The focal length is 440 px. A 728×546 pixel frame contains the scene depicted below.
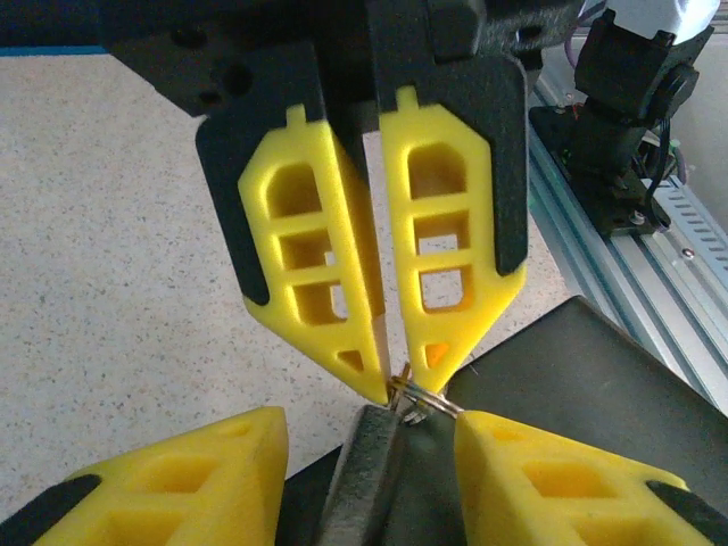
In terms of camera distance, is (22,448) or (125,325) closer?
(22,448)

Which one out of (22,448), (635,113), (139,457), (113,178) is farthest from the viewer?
(113,178)

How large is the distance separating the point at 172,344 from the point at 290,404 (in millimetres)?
100

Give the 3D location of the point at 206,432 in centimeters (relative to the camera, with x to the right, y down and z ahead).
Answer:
(-2.8, 2.8, 7.8)

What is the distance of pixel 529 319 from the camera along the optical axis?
1.137ft

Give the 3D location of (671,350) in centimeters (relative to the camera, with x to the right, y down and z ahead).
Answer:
(23.4, 6.0, 33.3)

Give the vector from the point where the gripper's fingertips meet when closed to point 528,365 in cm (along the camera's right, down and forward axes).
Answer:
(4.6, -0.8, 3.3)

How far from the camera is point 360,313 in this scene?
0.091 metres

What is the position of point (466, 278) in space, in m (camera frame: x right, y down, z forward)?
(0.021, 0.001, 0.089)

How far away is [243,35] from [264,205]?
32mm

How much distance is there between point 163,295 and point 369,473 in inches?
12.11

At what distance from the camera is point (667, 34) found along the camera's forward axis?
0.324m

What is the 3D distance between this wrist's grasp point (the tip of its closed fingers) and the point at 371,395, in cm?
0.8

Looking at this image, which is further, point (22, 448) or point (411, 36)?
point (22, 448)

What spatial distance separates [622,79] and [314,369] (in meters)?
0.340

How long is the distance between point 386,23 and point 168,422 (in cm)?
28.5

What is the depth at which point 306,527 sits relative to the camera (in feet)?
0.333

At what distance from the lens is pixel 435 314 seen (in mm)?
89

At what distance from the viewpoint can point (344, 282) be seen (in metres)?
0.089

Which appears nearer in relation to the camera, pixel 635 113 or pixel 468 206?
pixel 468 206

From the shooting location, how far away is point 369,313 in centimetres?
9.1

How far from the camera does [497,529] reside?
6.6 centimetres

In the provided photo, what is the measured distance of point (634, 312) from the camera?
1.159 feet

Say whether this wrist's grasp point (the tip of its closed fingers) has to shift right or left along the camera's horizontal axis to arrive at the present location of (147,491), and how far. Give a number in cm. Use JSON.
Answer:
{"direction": "left", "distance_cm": 3.3}

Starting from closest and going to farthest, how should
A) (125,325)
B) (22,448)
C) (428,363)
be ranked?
(428,363), (22,448), (125,325)

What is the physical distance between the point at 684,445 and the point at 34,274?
1.395ft

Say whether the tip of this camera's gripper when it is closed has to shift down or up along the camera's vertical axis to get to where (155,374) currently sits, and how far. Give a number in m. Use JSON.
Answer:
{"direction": "down", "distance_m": 0.037}
